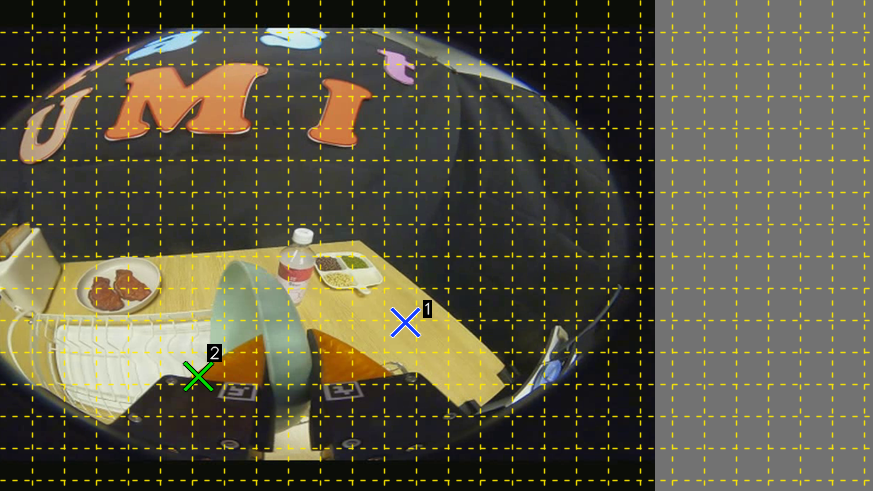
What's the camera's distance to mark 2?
7.2 cm.
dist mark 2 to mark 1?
47.9 cm.
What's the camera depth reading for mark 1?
47.1 cm.
